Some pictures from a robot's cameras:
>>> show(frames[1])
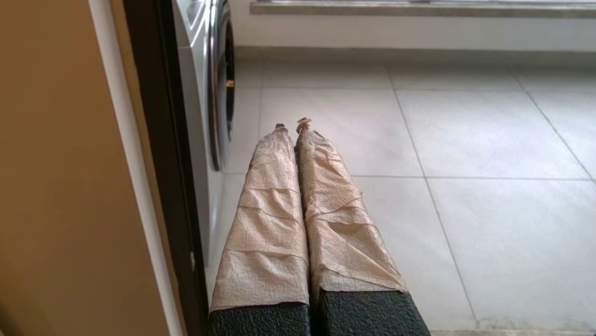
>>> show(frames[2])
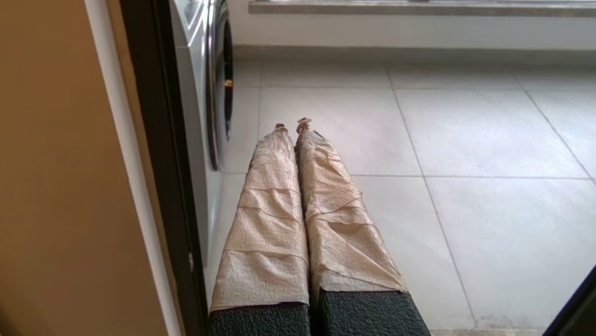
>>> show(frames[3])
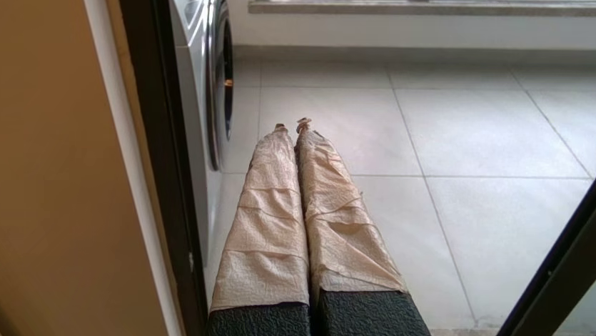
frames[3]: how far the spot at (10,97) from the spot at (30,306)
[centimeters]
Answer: 44.5 cm
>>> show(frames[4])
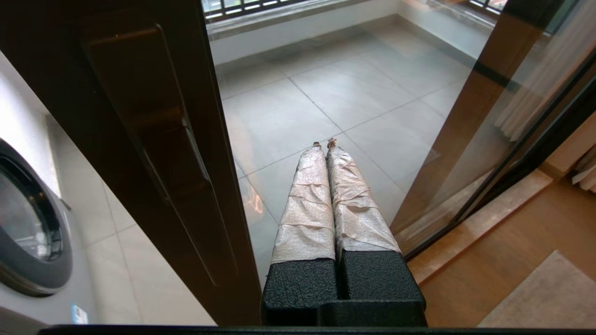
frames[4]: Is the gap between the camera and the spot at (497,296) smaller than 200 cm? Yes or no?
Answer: yes
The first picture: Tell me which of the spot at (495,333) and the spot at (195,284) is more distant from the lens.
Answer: the spot at (495,333)
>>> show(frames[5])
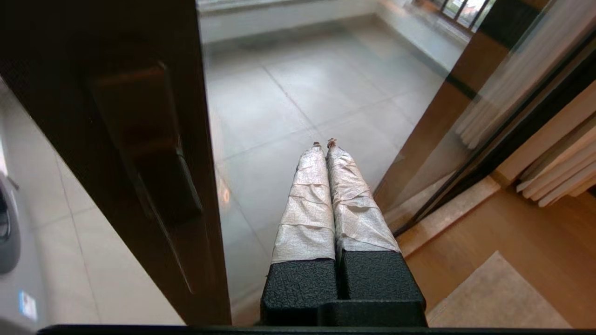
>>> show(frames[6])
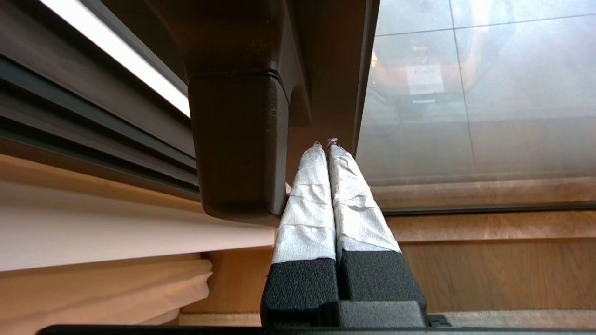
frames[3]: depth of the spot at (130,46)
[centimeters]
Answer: 53.1 cm
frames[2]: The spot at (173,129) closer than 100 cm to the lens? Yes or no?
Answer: yes
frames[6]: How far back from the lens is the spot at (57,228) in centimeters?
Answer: 24.0 cm
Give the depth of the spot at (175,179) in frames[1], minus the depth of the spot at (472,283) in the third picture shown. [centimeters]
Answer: -64.8 cm
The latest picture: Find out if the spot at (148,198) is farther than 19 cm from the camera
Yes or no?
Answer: yes
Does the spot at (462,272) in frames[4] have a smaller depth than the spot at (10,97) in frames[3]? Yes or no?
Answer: no
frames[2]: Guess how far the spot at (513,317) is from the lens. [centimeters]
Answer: 127.5 cm
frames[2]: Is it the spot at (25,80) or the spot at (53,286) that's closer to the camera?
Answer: the spot at (25,80)
